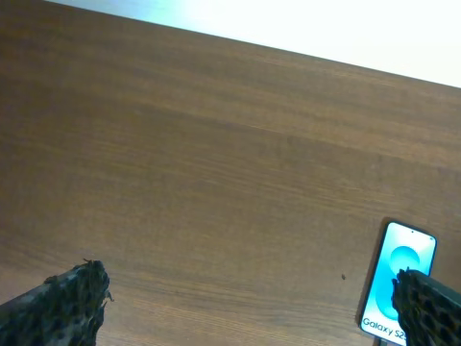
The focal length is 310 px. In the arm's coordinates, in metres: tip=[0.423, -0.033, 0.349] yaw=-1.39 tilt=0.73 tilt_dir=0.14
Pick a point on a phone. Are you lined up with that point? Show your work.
Phone: pixel (406, 251)
Spot straight below the gripper: (244, 265)
Error right in the image ≈ 0.235 m
Error up in the image ≈ 0.021 m
Image right, in the arm's axes = (cos(yaw), sin(yaw)) = (cos(-1.39), sin(-1.39)) = (0.180, -0.984)
Image up, in the arm's axes = (-sin(yaw), cos(yaw)) = (0.984, 0.180)
Move = error right × image right + error up × image up = 0.235 × (0.180, -0.984) + 0.021 × (0.984, 0.180) = (0.063, -0.227) m
Goal = tip + move = (0.423, -0.033) + (0.063, -0.227) = (0.486, -0.260) m
Length of the move = √(0.063² + (-0.227)²) = 0.236 m
Lined up (within 0.02 m)? 0.236 ≥ 0.02, so no
